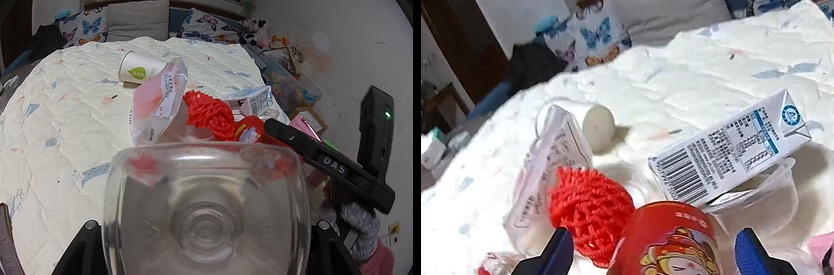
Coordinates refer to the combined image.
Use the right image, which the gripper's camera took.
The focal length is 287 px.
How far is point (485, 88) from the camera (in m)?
2.471
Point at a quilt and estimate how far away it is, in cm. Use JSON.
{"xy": [698, 82], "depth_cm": 38.6}
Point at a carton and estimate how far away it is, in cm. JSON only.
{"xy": [730, 151], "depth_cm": 17.5}
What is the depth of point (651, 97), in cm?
40.2
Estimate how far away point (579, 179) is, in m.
0.207
